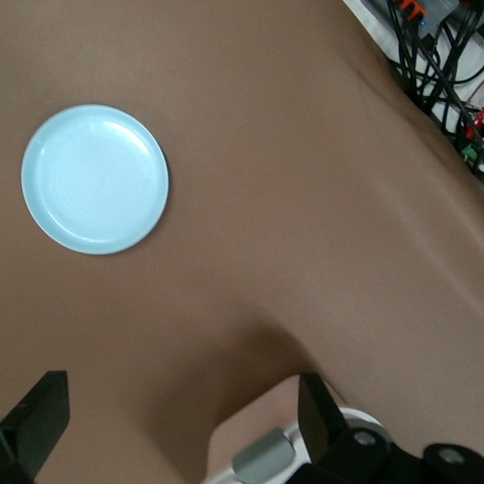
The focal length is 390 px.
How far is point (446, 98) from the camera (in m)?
0.501
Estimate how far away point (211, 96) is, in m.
0.501
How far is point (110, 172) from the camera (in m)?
0.504
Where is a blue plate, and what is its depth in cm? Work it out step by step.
Location: (94, 170)
Endpoints: (94, 105), (94, 253)
Size in pixels = 253 - 105 = 148 px
Real size ≈ 18.7 cm
Depth = focal length · real size / size in pixels = 390 · 18.7 / 148 = 49.3 cm
